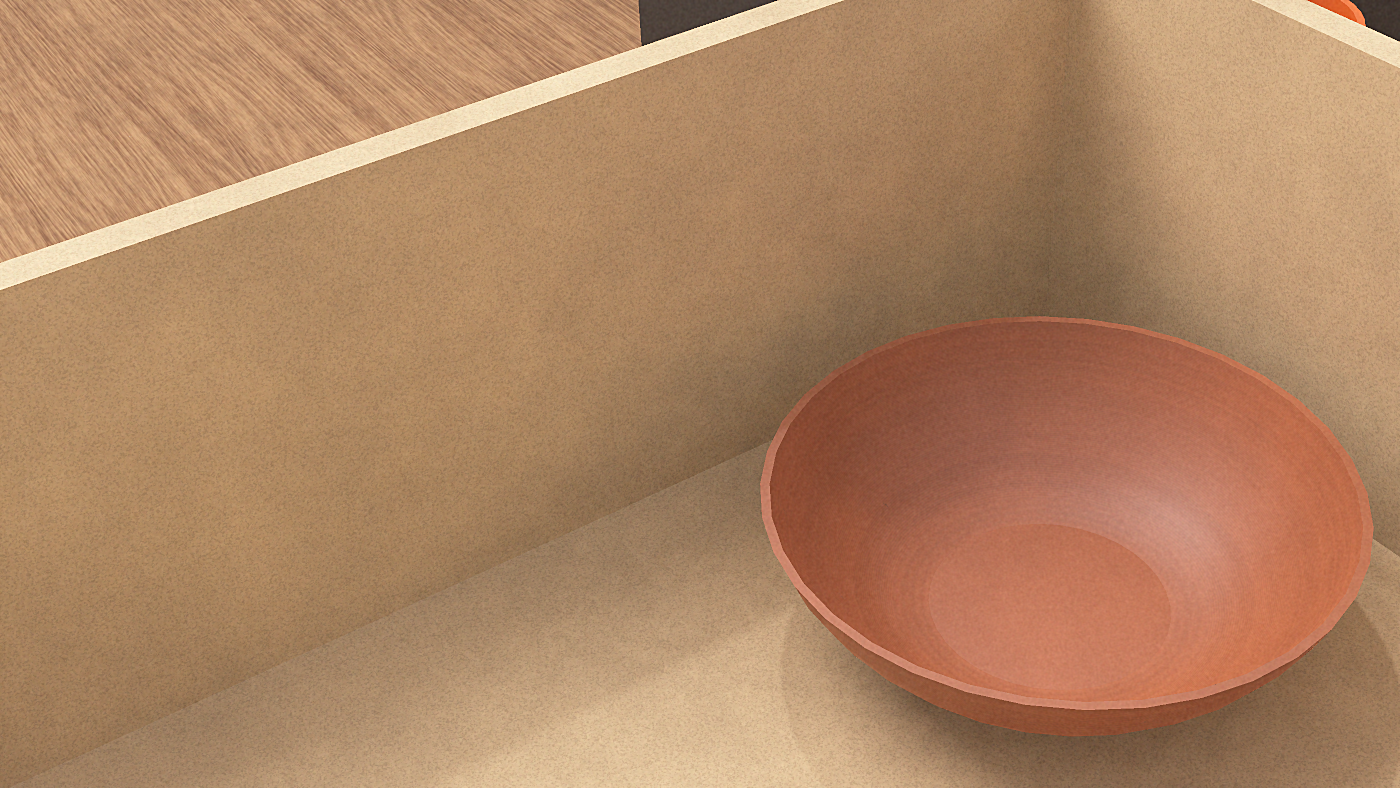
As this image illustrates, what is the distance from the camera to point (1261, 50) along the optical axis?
0.60 m

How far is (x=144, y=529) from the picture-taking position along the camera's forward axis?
557mm

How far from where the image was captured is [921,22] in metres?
0.63

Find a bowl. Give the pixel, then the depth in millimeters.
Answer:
(1065, 522), 646 millimeters

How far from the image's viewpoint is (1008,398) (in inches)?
26.07

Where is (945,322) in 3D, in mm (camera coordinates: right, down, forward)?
(94, -27, 719)

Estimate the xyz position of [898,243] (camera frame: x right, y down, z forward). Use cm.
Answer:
(7.2, -5.5, 68.1)

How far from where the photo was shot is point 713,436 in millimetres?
677

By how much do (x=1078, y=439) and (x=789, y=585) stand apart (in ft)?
0.38

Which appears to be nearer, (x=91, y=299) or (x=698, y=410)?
(x=91, y=299)

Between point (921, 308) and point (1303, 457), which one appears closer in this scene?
point (1303, 457)

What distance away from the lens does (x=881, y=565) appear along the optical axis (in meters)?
0.63

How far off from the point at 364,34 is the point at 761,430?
216.6cm

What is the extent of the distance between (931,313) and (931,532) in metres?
0.10

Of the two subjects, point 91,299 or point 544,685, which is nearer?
point 91,299

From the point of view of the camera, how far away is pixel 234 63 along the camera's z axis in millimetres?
2671

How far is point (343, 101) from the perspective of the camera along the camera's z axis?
101.01 inches

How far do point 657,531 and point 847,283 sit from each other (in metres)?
0.11
